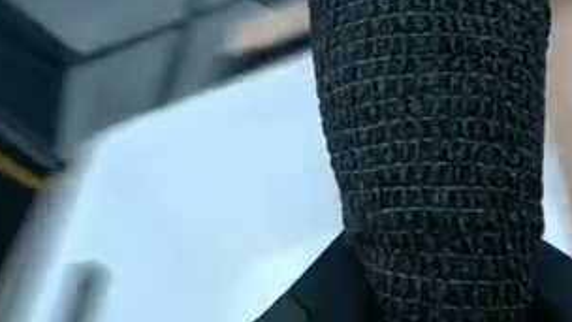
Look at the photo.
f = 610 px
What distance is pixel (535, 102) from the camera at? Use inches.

Pixel (535, 102) sits about 3.1 inches away.

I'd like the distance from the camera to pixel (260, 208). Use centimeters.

I'd say 58.1 centimeters.

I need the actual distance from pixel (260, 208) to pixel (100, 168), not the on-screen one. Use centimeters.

I get 14.4 centimeters.

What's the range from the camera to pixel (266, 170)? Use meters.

I'd estimate 0.540 meters.

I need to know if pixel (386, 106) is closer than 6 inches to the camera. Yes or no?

yes

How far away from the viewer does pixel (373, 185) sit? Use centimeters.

Estimated at 7.9 centimeters.

